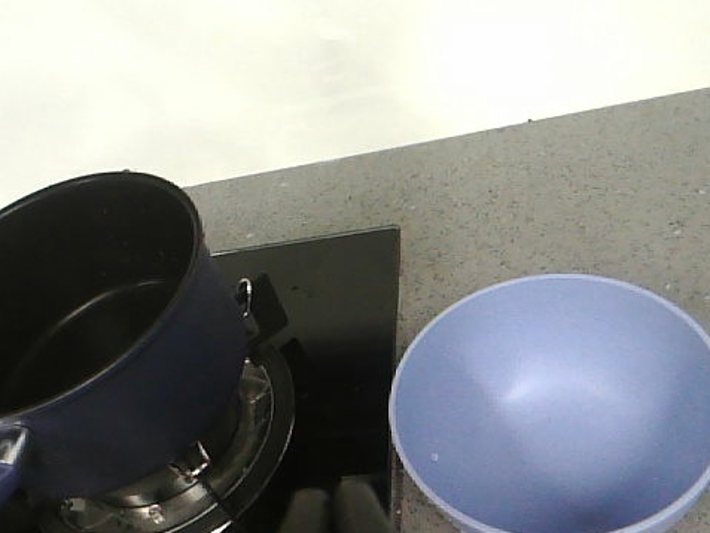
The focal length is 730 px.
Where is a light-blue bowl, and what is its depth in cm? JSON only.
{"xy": [561, 408], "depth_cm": 39.7}
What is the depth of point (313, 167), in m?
0.62
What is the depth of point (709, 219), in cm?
46.5
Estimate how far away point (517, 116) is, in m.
0.58
